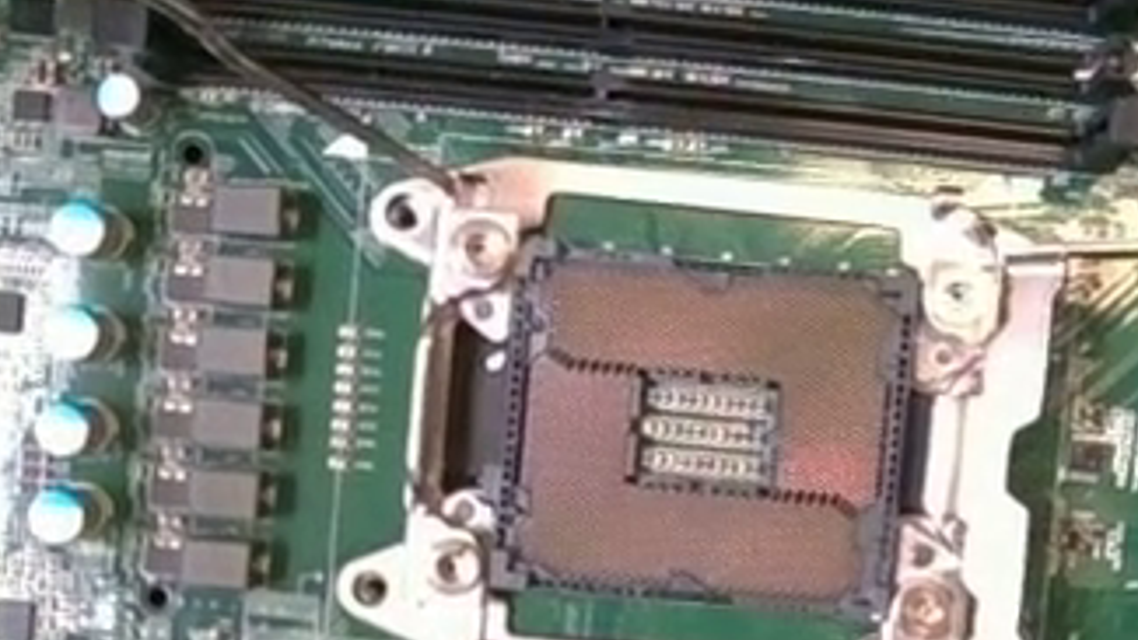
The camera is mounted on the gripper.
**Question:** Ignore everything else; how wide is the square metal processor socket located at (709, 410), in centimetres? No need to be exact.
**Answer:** 6cm

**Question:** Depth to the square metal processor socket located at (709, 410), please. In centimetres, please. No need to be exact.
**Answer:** 21cm

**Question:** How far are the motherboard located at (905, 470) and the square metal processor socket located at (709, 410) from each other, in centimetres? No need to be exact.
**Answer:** 3cm

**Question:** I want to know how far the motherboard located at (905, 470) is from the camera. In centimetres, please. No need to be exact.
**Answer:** 21cm

